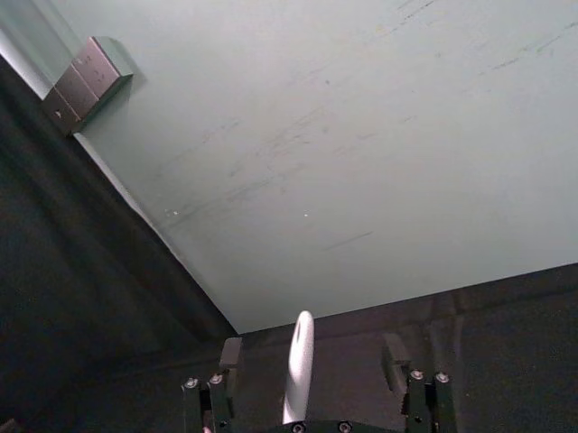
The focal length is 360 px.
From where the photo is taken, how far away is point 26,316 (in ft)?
2.58

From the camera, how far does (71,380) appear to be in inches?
32.26

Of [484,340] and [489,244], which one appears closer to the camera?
[484,340]

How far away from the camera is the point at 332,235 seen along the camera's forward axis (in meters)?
0.77

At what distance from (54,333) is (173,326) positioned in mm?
274

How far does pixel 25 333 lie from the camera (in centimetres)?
78.2

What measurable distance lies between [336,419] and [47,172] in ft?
2.78

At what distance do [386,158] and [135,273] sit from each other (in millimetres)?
691

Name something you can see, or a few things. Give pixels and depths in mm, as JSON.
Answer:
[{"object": "handle", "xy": [298, 360], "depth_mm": 166}]

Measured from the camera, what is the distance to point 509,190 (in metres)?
0.60

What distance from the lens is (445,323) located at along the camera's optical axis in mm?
342

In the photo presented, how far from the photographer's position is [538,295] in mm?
309

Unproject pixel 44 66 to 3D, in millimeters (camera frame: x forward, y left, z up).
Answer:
(806, 559, 346)

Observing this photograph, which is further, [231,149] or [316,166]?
[231,149]

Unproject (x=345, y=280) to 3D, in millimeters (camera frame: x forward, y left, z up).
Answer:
(817, -130, -147)

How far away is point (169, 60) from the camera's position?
696 millimetres

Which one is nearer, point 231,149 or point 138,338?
point 231,149

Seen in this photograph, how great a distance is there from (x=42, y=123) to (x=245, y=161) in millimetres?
501
